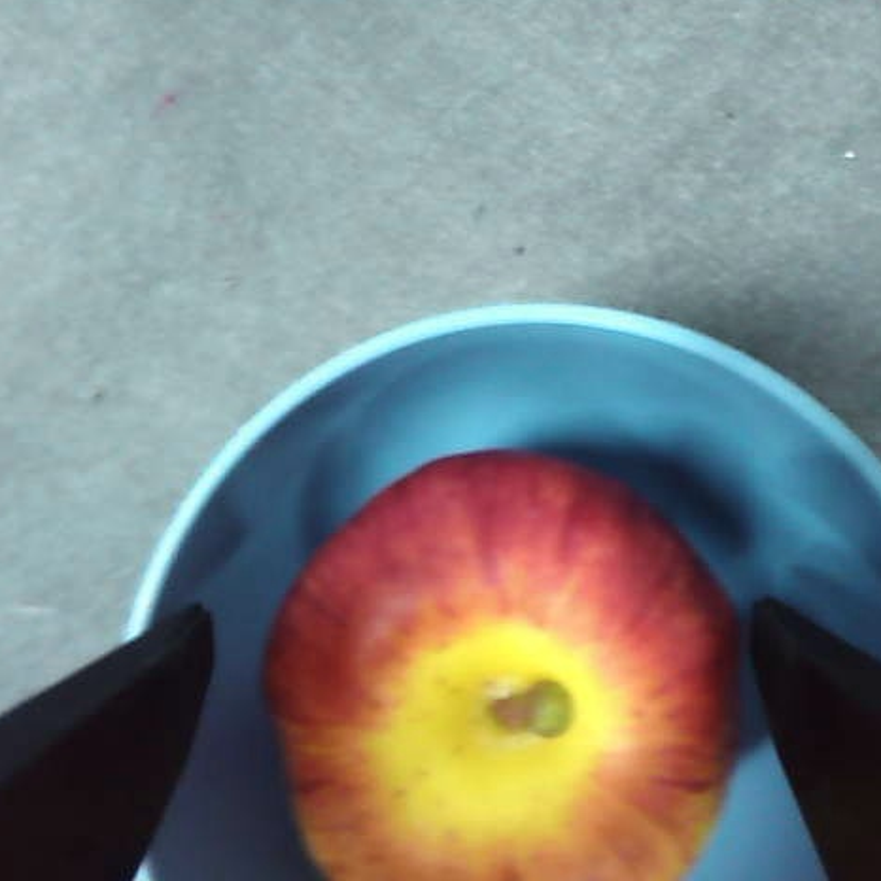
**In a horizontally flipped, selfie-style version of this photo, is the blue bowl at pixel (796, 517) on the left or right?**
left

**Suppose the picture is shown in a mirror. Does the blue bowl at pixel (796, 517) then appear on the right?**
no

